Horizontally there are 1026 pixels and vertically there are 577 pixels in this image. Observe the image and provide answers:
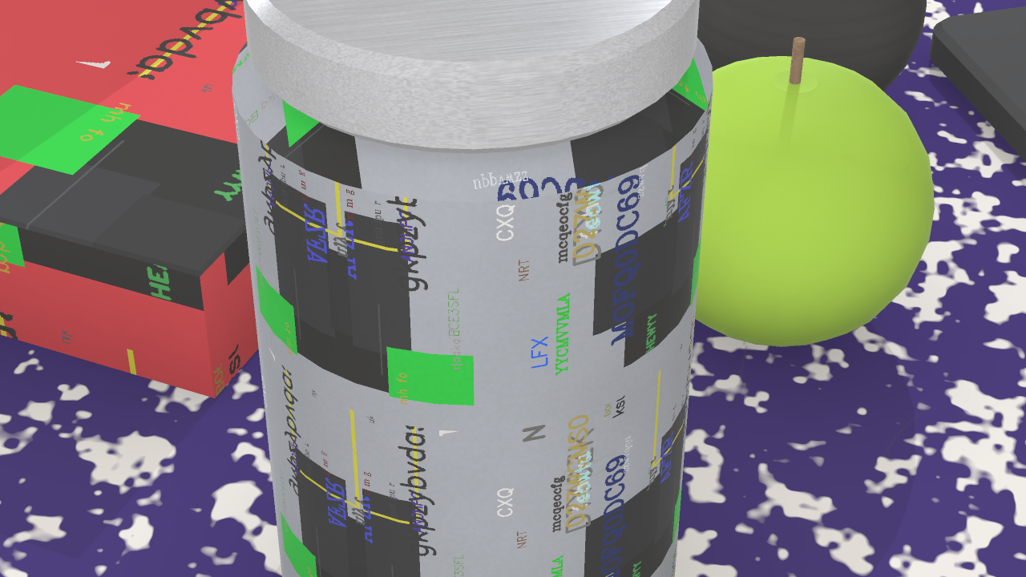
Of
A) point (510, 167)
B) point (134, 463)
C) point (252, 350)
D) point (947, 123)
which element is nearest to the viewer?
point (510, 167)

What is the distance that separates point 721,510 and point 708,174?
70 mm

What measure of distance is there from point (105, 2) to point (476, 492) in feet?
0.773

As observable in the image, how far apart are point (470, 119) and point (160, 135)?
0.185 m

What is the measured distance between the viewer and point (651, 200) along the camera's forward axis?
0.897ft

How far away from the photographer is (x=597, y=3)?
266 mm

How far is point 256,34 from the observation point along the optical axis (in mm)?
270

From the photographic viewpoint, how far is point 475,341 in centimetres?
27.5

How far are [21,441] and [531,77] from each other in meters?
0.186

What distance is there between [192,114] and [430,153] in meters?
0.183

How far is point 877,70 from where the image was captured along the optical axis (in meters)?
0.466

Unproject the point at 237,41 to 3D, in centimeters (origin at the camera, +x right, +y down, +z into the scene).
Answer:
(-7.0, -6.2, 46.0)

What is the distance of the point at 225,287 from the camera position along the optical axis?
393 mm

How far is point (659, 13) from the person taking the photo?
264mm

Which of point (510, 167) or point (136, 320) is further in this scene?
point (136, 320)

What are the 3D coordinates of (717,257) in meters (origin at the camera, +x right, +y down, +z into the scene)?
(0.043, -0.007, 0.385)

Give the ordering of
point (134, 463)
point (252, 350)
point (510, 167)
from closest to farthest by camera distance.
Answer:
point (510, 167) → point (134, 463) → point (252, 350)

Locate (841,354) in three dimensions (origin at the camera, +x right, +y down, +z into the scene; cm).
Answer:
(7.5, 1.5, 41.5)

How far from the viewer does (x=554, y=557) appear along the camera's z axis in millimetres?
306

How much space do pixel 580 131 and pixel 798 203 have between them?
12.6 centimetres

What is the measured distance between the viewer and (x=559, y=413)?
28.7 cm

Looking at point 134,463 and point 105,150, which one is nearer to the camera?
point 134,463
